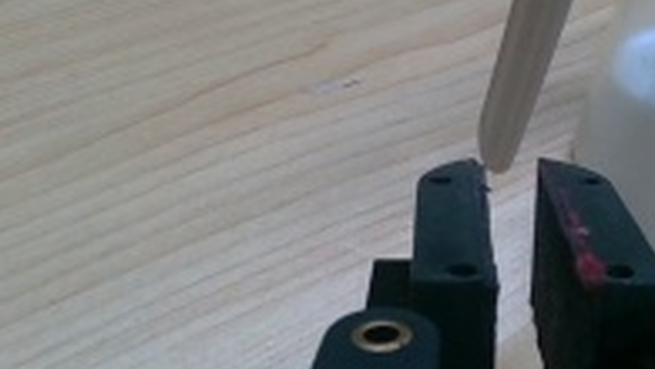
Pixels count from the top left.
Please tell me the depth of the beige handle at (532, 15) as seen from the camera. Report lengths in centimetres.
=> 14.3 cm
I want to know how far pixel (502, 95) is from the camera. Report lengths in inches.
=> 6.3 in
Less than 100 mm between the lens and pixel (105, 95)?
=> nope
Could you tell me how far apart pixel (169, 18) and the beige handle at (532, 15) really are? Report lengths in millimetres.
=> 140 mm
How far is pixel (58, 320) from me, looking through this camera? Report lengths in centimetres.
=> 16.9 cm
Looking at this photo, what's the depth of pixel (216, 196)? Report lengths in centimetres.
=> 19.4 cm
